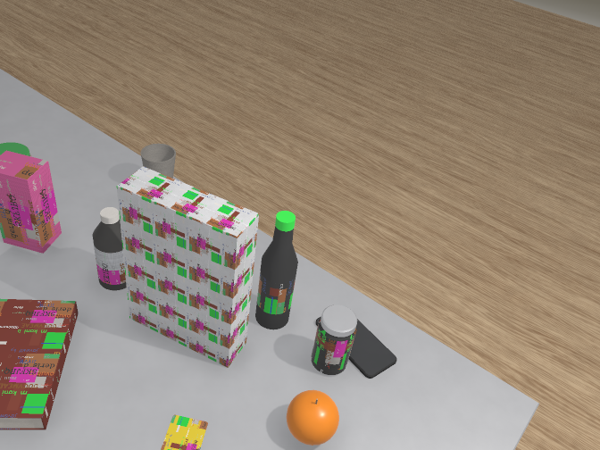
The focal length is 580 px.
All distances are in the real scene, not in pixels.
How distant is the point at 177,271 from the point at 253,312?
223mm

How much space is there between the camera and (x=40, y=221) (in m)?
1.047

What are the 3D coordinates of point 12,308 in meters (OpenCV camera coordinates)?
(-0.472, 0.137, 0.938)

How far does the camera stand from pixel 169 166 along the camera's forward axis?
120.4 centimetres

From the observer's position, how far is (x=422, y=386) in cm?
96.3

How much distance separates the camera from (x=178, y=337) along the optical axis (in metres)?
0.956

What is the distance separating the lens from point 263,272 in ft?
3.091

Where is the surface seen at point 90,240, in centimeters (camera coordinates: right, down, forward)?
(-41.2, 3.1, 112.7)

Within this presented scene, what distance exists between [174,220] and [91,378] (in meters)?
0.303

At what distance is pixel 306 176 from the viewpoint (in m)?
2.506

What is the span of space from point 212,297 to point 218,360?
0.463 feet

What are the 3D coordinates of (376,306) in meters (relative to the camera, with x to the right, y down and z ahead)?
(0.141, 0.152, 1.087)

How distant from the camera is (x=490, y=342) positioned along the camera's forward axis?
1.910m

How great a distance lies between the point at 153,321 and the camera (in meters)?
0.964

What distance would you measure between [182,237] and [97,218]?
0.447 metres

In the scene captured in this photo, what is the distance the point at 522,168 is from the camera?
9.089ft

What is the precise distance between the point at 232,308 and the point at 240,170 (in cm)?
167.8
